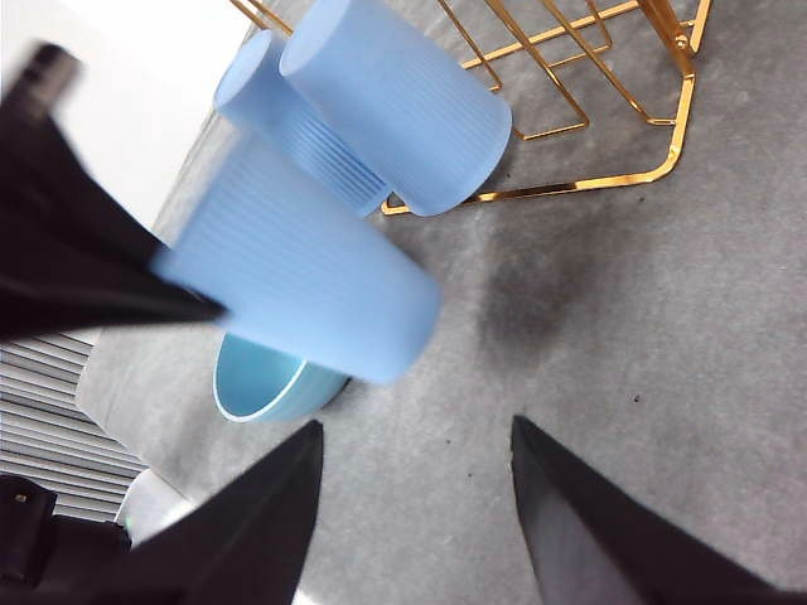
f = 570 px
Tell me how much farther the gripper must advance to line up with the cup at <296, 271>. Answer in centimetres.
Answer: 8.6 centimetres more.
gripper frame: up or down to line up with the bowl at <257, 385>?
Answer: It's down.
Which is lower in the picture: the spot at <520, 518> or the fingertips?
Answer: The spot at <520, 518> is lower in the picture.
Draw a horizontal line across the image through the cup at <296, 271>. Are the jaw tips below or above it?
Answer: In the image, the jaw tips are below the cup at <296, 271>.
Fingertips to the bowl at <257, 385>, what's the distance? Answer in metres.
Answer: The bowl at <257, 385> is 0.315 metres away.
